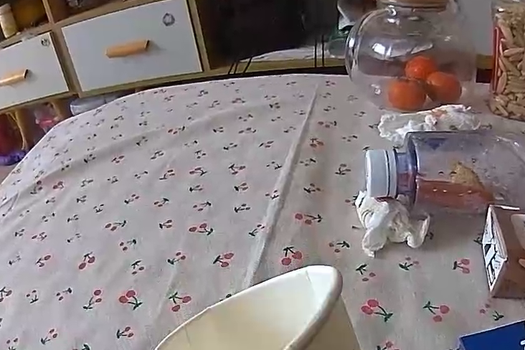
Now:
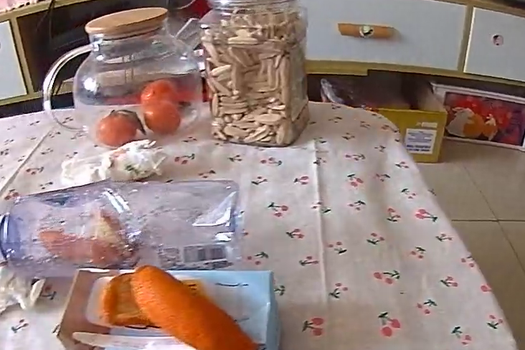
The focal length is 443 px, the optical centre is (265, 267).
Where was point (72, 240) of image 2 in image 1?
[484, 178]
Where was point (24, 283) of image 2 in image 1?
[409, 221]
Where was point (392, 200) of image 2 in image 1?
out of view
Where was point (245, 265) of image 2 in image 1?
out of view
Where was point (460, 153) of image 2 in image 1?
out of view
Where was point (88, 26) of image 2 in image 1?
out of view
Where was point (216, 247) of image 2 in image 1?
out of view
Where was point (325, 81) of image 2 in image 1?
hidden
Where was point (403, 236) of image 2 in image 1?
out of view
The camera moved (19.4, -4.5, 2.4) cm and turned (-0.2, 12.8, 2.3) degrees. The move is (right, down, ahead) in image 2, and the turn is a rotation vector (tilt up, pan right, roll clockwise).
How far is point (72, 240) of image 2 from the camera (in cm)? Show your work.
Match in image 1: (484, 178)
Lens distortion: too large to triangulate
Depth by eye ≈ 25.1 cm
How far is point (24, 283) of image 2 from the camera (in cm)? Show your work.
Match in image 1: (409, 221)
Lens distortion: too large to triangulate
Depth by eye ≈ 27.0 cm
